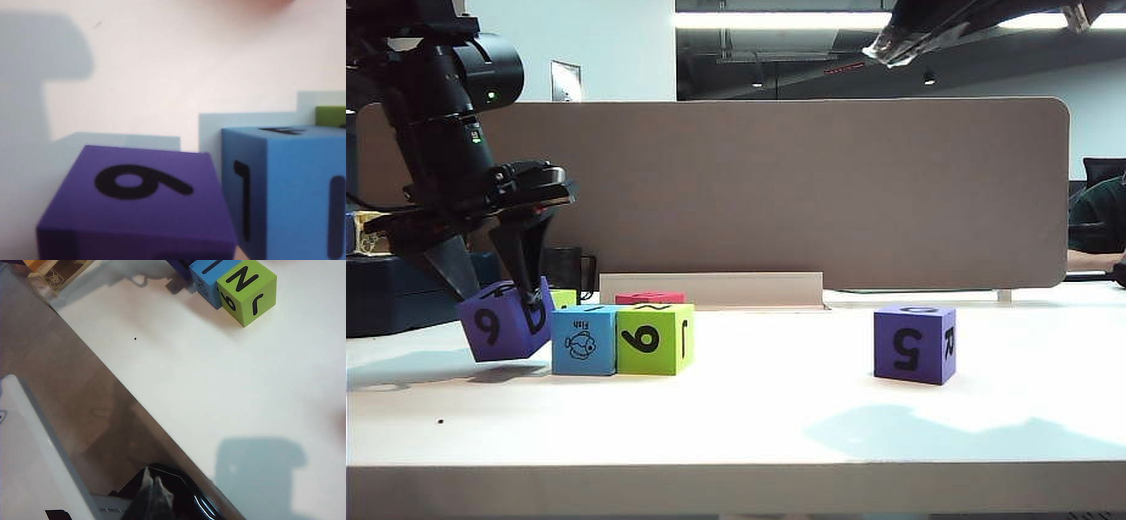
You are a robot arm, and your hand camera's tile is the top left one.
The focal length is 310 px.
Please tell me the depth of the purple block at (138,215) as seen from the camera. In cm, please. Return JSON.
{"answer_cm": 7.9}
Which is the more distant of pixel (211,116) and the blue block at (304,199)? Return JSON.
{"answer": "pixel (211,116)"}
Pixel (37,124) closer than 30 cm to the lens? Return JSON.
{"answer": true}
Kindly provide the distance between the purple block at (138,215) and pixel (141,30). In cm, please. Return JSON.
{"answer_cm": 9.5}
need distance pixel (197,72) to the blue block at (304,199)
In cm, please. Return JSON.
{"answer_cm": 7.4}
